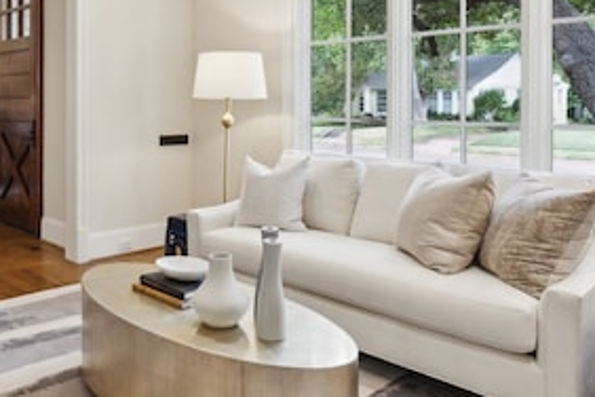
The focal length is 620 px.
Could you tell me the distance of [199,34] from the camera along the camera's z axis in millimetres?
4861

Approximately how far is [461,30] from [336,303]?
1732mm

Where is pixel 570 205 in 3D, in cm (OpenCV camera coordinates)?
(101, 0, 262)

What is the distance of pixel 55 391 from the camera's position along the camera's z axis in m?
2.49

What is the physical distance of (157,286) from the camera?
2.45 metres

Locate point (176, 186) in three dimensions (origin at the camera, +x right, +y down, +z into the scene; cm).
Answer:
(-101, -10, 502)

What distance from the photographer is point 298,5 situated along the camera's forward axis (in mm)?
4235

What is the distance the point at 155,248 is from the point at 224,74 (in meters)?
1.68

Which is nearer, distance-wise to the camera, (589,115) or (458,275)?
(458,275)

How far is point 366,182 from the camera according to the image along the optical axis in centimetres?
344

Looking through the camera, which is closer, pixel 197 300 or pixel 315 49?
pixel 197 300

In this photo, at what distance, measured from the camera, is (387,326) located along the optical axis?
2.81 m

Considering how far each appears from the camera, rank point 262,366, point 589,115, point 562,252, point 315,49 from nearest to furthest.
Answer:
point 262,366
point 562,252
point 589,115
point 315,49

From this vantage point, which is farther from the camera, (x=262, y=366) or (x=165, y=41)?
(x=165, y=41)

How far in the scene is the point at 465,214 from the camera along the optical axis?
9.26ft

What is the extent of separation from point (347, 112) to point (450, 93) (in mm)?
712

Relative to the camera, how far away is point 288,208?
350 cm

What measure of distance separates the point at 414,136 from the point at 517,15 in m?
0.89

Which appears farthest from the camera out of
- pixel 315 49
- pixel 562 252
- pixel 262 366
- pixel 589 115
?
pixel 315 49

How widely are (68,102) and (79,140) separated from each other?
1.05 feet

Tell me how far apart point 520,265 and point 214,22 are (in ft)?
9.98

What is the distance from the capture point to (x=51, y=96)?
471 centimetres

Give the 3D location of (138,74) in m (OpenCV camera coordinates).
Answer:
(-1.25, -0.96, 4.60)
